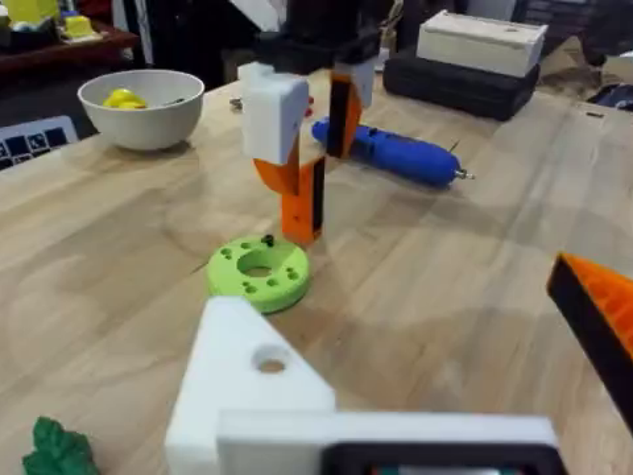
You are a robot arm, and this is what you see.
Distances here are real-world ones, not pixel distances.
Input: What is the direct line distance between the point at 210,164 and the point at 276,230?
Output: 17.1 centimetres
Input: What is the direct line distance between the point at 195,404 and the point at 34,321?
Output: 33.2 centimetres
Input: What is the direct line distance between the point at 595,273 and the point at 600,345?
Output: 2.6 centimetres
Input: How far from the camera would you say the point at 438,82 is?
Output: 79.2 centimetres
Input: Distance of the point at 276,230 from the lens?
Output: 49.8 centimetres
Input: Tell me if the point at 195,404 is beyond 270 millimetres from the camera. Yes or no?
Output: No
